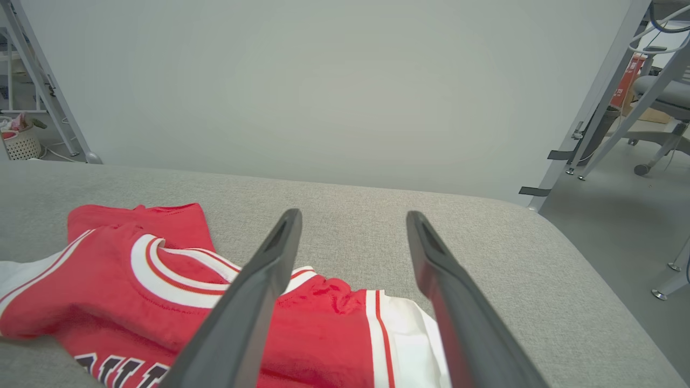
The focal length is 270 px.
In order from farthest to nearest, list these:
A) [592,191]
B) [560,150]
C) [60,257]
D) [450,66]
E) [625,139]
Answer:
[625,139] → [592,191] → [560,150] → [450,66] → [60,257]

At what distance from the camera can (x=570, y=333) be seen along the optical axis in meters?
0.23

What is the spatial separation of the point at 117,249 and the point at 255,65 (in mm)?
434

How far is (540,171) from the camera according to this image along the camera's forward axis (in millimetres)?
564

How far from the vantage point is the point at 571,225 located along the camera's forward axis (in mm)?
1078

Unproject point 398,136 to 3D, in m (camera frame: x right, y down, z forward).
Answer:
(0.116, -0.121, 0.564)

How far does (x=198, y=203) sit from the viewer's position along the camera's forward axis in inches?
13.03

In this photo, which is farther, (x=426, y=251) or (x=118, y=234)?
(x=118, y=234)

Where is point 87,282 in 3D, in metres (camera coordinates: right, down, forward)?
(-0.190, 0.067, 0.189)

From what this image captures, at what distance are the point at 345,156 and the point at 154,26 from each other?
0.47 meters

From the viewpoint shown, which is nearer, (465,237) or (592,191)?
(465,237)

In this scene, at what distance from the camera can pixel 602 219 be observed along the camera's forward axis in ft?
3.64

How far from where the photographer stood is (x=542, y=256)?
0.32 metres

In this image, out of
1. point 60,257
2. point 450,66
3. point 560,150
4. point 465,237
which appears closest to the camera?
point 60,257

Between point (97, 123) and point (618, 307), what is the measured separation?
3.498ft

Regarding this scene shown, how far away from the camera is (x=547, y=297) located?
0.27 meters

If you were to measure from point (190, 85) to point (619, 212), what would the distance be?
171.5 centimetres

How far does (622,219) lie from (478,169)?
42.47 inches

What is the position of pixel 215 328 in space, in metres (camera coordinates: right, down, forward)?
(-0.029, 0.031, 0.060)

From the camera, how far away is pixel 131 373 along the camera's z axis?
0.548ft

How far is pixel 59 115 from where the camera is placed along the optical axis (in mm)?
1113

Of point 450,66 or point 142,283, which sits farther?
point 450,66

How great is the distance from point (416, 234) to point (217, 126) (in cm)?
63.8
